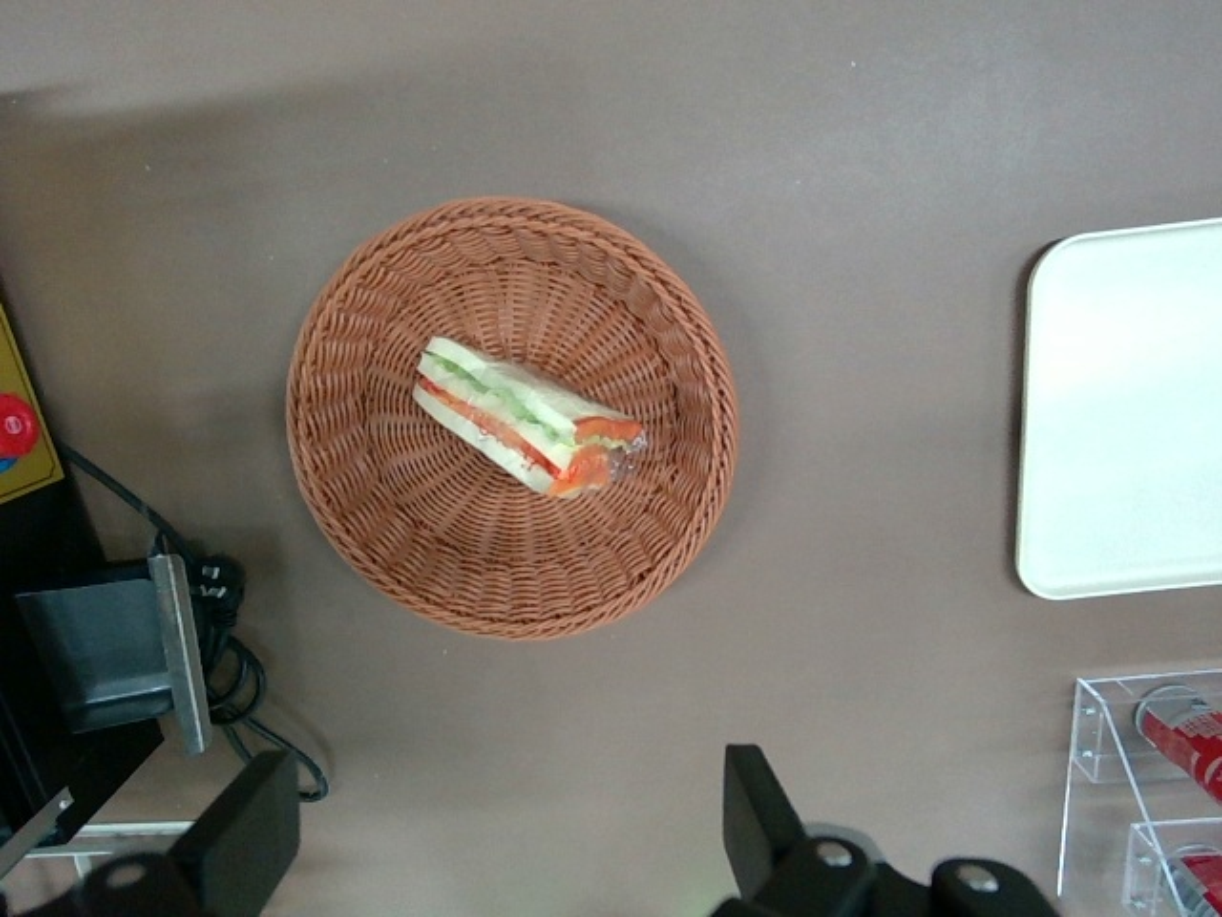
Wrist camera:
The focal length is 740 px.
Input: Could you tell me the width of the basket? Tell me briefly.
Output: 287 millimeters wide.
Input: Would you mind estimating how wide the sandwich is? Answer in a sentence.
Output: I'd put it at 65 millimeters.
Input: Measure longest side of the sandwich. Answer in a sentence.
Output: I make the sandwich about 149 millimeters.
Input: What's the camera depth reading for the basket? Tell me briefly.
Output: About 491 millimeters.
